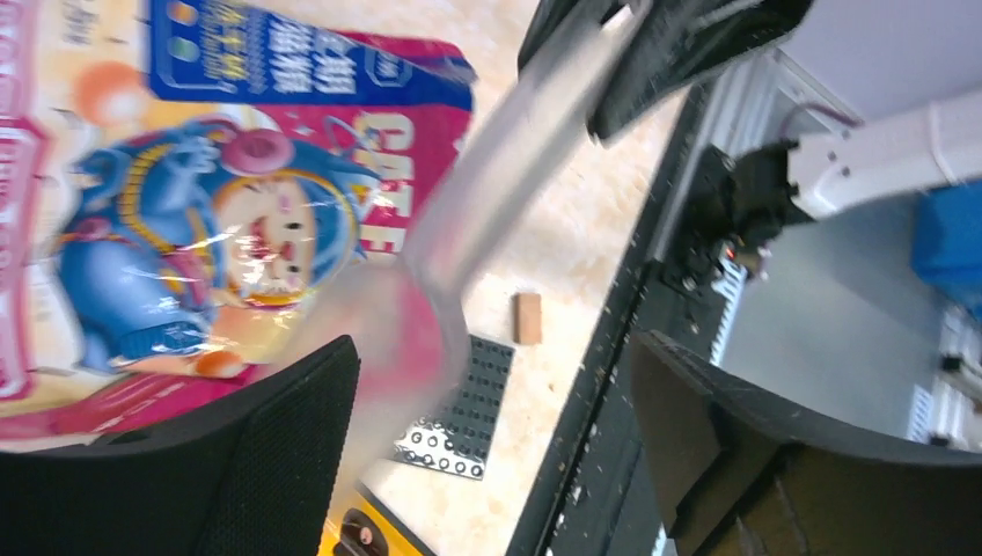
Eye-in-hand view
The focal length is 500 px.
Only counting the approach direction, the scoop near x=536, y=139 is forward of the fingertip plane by 4.5 cm.
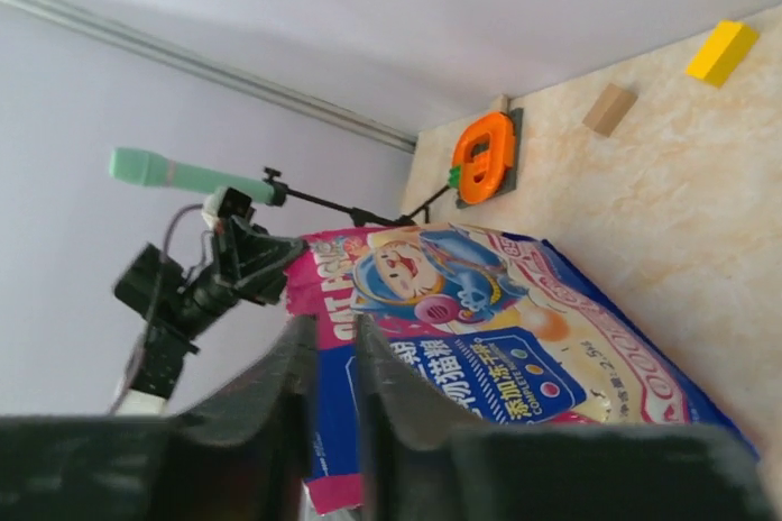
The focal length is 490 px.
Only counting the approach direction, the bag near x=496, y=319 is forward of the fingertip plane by 12.4 cm.
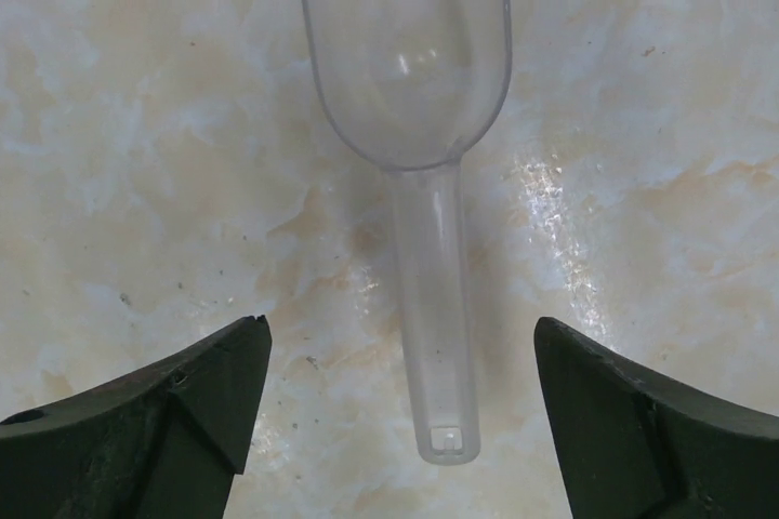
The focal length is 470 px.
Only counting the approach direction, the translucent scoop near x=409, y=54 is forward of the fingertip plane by 8.9 cm.
